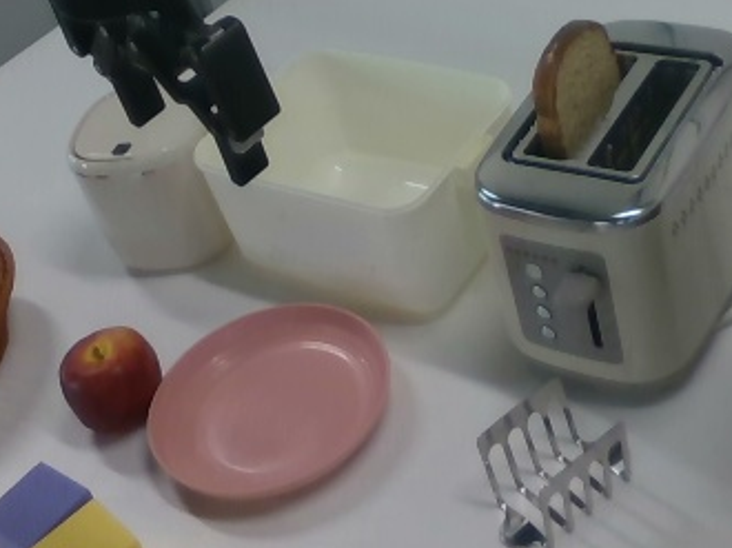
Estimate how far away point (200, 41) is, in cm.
63.2
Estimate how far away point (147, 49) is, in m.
0.664
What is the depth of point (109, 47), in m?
0.690
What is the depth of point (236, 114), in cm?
64.9
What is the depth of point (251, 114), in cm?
66.0
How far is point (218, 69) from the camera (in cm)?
63.6
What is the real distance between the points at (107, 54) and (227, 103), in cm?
9.4
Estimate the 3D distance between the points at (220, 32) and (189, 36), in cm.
1.8
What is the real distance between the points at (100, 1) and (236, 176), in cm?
12.2
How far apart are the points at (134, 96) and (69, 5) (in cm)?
12.1
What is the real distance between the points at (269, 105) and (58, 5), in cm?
11.2
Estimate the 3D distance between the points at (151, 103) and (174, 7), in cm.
13.0
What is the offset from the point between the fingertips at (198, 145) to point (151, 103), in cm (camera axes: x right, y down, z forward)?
-3.0, -2.3, 2.4
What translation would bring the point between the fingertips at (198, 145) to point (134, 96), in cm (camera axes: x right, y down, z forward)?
-3.8, -2.7, 1.3
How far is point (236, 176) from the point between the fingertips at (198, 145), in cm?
5.1
